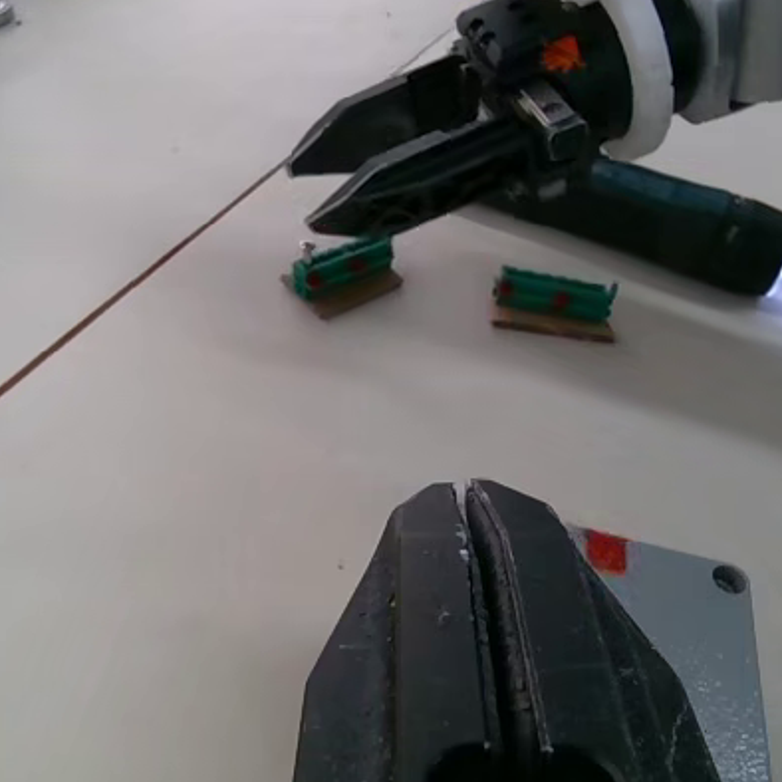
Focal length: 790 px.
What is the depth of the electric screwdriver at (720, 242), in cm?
33.9
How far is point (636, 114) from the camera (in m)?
0.260
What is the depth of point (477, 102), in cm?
28.2
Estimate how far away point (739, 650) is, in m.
0.161
